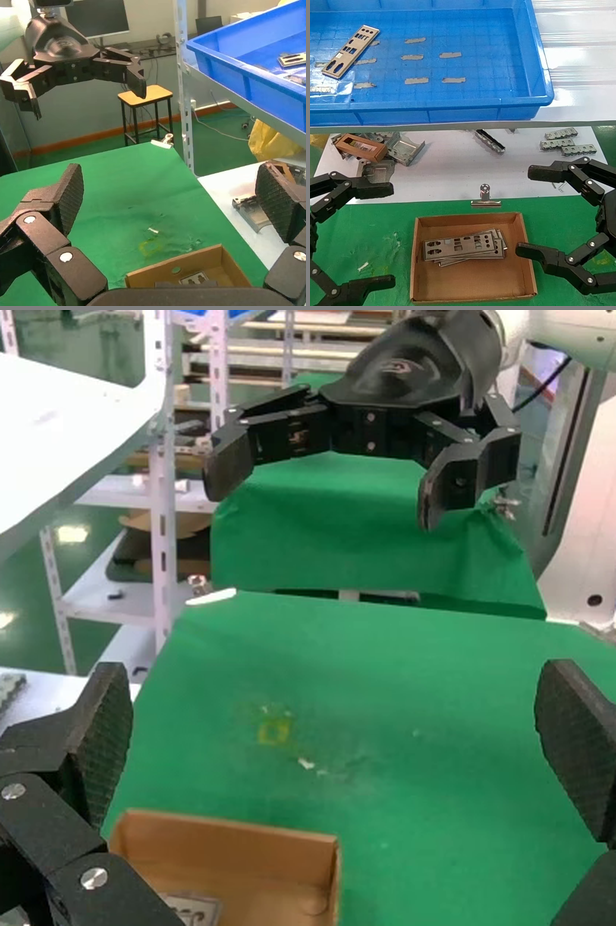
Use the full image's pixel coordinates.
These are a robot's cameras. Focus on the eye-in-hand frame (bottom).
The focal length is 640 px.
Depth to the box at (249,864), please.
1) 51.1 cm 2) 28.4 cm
1)

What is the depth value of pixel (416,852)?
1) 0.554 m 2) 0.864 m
1)

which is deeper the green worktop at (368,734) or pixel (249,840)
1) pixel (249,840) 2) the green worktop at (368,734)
2)

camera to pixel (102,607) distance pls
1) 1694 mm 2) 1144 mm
1)

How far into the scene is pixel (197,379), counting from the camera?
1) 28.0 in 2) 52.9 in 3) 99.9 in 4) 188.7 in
3)

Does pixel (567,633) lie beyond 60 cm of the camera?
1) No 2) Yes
2)

